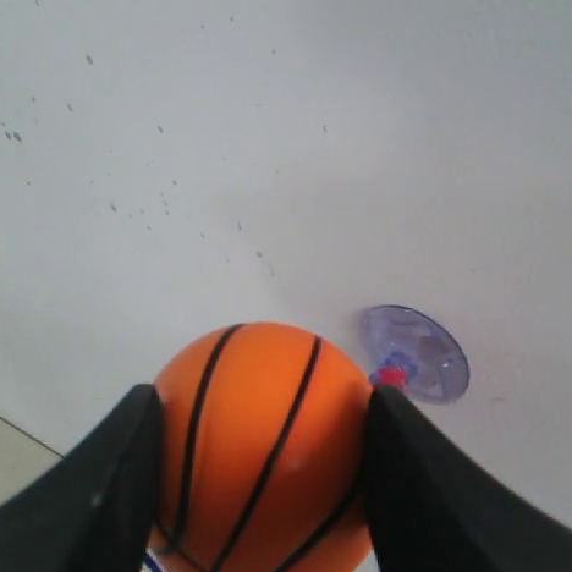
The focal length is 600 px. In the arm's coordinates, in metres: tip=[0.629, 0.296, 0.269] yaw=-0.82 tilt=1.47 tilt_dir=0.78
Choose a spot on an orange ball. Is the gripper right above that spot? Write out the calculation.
Orange ball: pixel (257, 446)
Going straight down, the gripper lands at: (264, 428)
Error right in the picture ~ 0.000 m
Error up in the picture ~ -0.011 m
Picture right, in the arm's axes = (cos(yaw), sin(yaw)) = (cos(-0.82), sin(-0.82)) = (0.682, -0.731)
Picture up, in the arm's axes = (-sin(yaw), cos(yaw)) = (0.731, 0.682)
Move = error right * picture right + error up * picture up = 0.000 * (0.682, -0.731) + (-0.011) * (0.731, 0.682) = (-0.008, -0.008) m
New position = tip + move = (0.629, 0.296) + (-0.008, -0.008) = (0.621, 0.288) m
Distance to move = sqrt((-0.008)**2 + (-0.008)**2) = 0.011 m
Lined up (within 0.02 m)? 0.011 < 0.02, so yes
